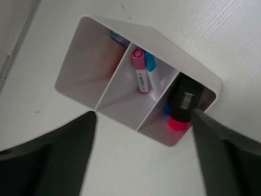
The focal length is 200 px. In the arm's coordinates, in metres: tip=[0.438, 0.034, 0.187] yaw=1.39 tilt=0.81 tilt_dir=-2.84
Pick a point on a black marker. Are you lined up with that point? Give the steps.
Black marker: at (183, 103)
Spot straight below the gripper: (178, 94)
Gap right in the picture ≈ 0.005 m
Gap up in the picture ≈ -0.011 m
Picture right, in the arm's axes = (cos(yaw), sin(yaw)) = (cos(1.39), sin(1.39)) = (0.180, 0.984)
Picture up, in the arm's axes = (-sin(yaw), cos(yaw)) = (-0.984, 0.180)
Move = gap right · picture right + gap up · picture up = 0.005 · (0.180, 0.984) + (-0.011) · (-0.984, 0.180) = (0.012, 0.003) m
Goal = tip + move = (0.438, 0.034) + (0.012, 0.003) = (0.450, 0.037) m
Distance to move = √(0.012² + 0.003²) = 0.012 m
Lined up (within 0.02 m)? 0.012 < 0.02, so yes
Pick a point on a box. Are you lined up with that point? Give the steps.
Box: at (79, 61)
Spot straight below the gripper: (178, 94)
Gap right in the picture ≈ -0.101 m
Gap up in the picture ≈ 0.036 m
Picture right, in the arm's axes = (cos(yaw), sin(yaw)) = (cos(1.39), sin(1.39)) = (0.180, 0.984)
Picture up, in the arm's axes = (-sin(yaw), cos(yaw)) = (-0.984, 0.180)
Move = gap right · picture right + gap up · picture up = -0.101 · (0.180, 0.984) + 0.036 · (-0.984, 0.180) = (-0.054, -0.093) m
Goal = tip + move = (0.438, 0.034) + (-0.054, -0.093) = (0.384, -0.059) m
Distance to move = √((-0.054)² + (-0.093)²) = 0.108 m
Lined up (within 0.02 m)? 0.108 ≥ 0.02, so no
